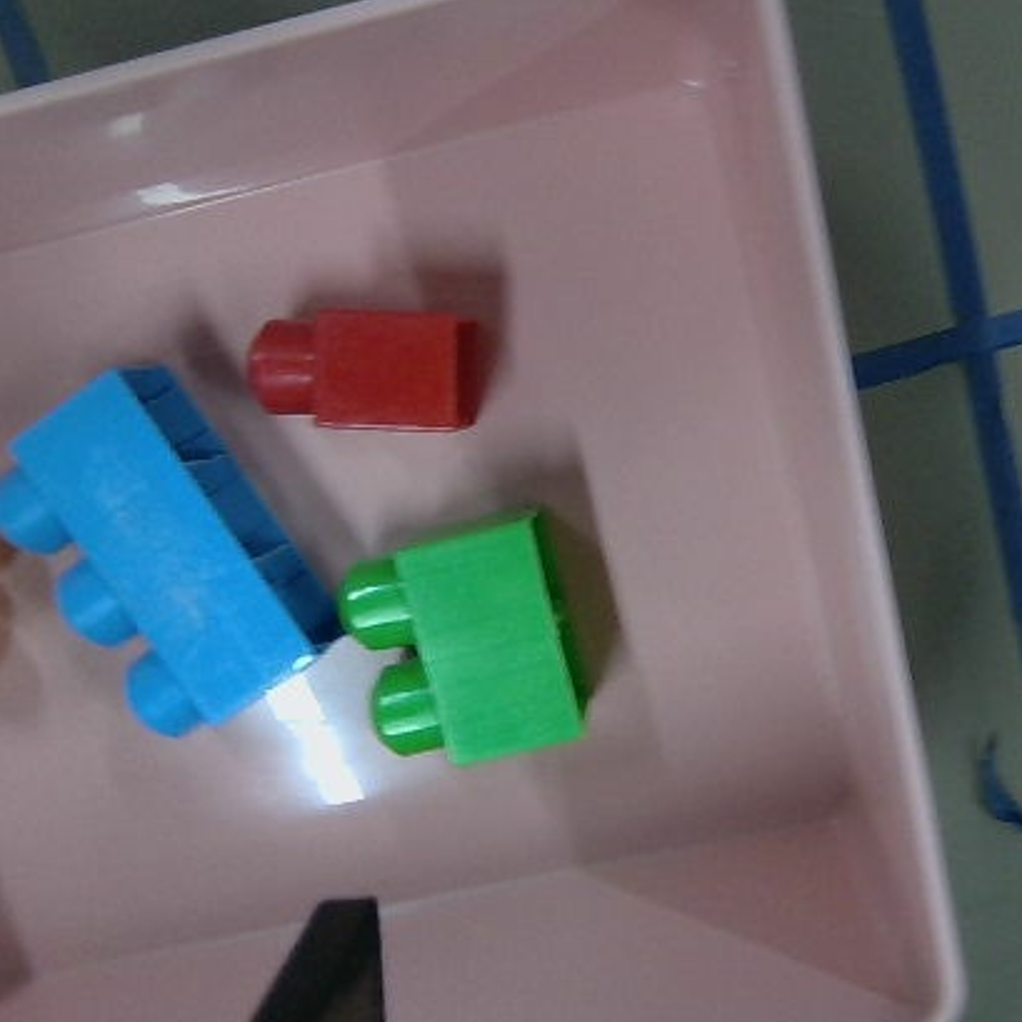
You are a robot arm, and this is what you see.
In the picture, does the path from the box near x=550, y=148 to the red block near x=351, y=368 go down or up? down
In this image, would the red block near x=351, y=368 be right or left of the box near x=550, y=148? left
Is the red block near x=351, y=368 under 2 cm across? no
